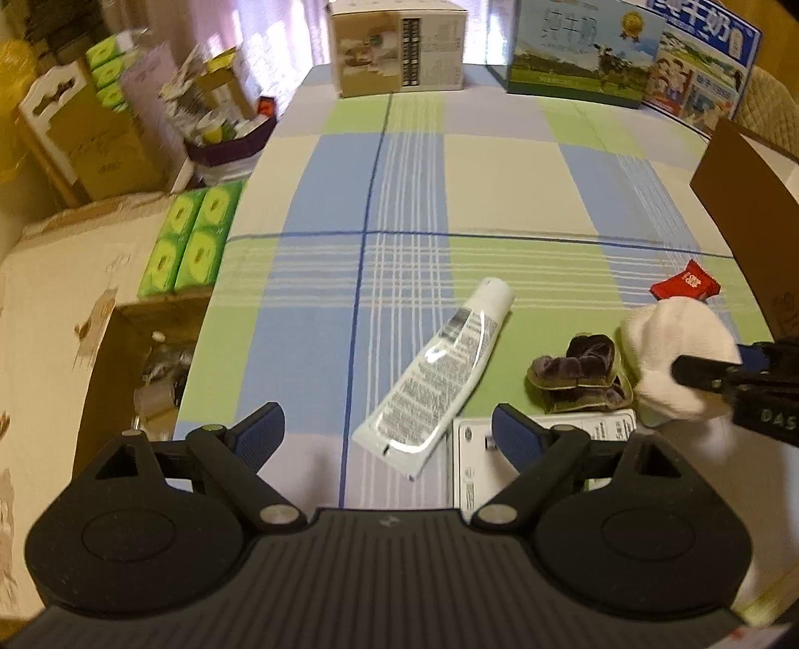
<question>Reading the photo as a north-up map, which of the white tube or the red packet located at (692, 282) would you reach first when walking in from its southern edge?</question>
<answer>the white tube</answer>
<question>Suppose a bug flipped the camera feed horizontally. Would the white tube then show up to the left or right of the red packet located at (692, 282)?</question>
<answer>right</answer>
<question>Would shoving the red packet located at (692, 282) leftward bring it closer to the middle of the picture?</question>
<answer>yes</answer>
